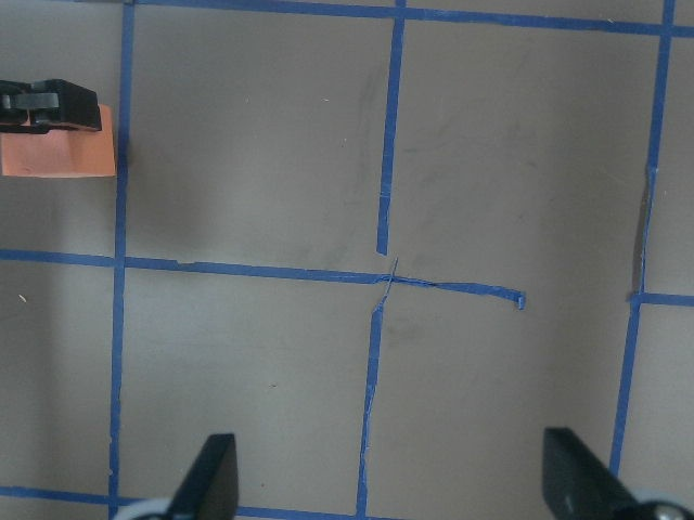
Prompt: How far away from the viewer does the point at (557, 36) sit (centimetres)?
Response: Estimated at 43.9 cm.

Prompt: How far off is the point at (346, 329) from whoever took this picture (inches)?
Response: Around 18.5 in.

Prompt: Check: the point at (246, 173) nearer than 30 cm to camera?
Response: no

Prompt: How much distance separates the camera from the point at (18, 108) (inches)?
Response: Approximately 12.9 in.

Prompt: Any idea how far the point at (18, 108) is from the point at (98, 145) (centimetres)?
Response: It's about 9.2 cm.

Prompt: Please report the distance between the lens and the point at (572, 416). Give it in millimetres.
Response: The camera is 473 mm from the point at (572, 416).

